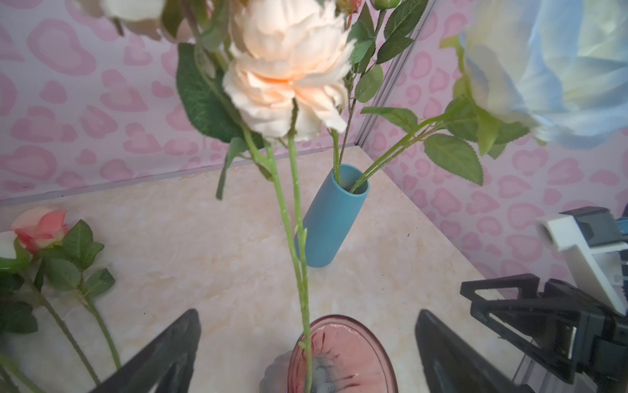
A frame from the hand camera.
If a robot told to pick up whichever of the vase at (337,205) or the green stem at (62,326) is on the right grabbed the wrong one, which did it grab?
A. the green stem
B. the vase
A
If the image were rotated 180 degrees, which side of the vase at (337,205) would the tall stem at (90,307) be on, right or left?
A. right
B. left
A
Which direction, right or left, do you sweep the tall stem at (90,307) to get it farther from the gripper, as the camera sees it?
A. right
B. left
B
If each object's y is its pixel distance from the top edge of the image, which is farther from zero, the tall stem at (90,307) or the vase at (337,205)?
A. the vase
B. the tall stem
B
